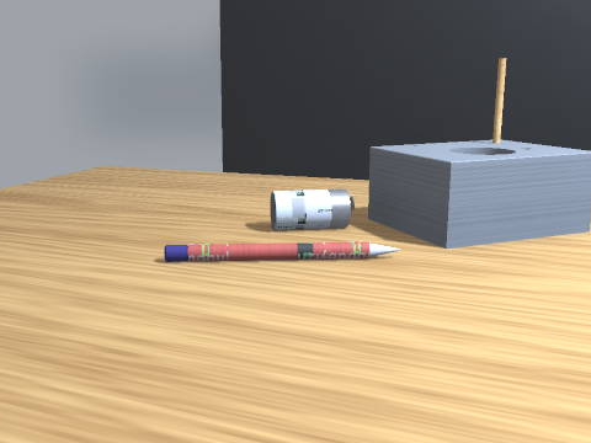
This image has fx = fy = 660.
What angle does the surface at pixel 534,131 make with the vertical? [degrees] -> 0 degrees
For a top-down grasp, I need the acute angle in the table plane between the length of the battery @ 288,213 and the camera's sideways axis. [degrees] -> 11 degrees
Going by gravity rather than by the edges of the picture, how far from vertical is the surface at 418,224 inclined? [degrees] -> 0 degrees
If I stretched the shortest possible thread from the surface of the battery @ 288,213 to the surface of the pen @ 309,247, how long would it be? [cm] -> 5.7 centimeters
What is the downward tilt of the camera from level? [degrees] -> 13 degrees
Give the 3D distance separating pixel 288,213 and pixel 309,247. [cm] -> 6.6 centimeters
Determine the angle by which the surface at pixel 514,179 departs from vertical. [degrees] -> 0 degrees
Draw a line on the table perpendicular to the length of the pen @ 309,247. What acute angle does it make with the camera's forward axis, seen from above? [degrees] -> 6 degrees
